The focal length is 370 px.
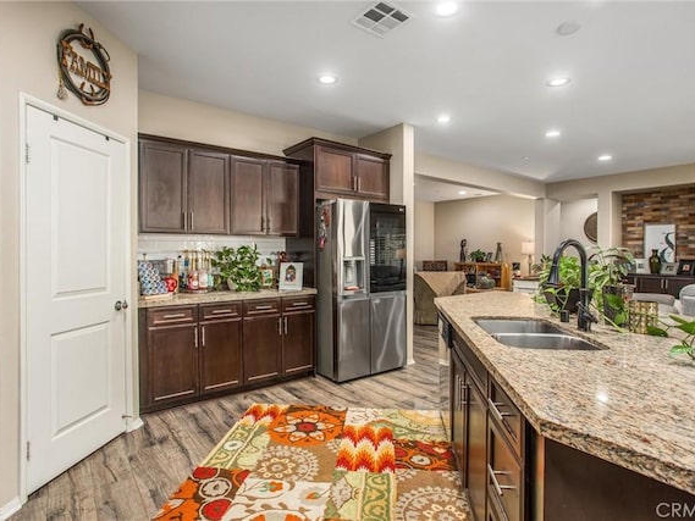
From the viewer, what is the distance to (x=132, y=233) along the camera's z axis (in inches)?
107

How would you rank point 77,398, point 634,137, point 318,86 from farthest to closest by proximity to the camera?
point 634,137 → point 318,86 → point 77,398

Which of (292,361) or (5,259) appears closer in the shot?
(5,259)

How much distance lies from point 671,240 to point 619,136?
367 cm

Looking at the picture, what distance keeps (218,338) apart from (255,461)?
1.31 meters

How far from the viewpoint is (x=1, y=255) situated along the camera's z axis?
74.4 inches

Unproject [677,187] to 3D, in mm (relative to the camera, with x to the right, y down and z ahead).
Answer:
(5969, -1324, 6670)

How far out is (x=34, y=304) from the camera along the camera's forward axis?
2052mm

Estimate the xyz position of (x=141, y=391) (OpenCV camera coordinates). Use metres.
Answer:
(-1.63, 1.04, 3.00)

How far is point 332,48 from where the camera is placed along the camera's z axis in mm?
2710

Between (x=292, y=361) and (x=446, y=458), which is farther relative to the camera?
(x=292, y=361)

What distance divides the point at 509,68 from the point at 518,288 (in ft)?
15.2

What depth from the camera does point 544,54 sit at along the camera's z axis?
2751 millimetres

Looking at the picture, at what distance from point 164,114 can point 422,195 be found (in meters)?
7.29

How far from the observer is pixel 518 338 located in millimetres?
1978

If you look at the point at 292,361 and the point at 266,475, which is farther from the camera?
the point at 292,361

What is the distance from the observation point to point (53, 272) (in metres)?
2.15

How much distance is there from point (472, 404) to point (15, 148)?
257cm

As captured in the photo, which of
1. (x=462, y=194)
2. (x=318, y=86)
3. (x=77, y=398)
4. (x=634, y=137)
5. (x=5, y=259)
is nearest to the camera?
(x=5, y=259)

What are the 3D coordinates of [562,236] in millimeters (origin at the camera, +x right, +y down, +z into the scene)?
(5144, -582, 8866)

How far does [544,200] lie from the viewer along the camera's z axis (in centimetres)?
799

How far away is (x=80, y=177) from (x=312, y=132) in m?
2.73

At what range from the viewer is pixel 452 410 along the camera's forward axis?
2.32 m
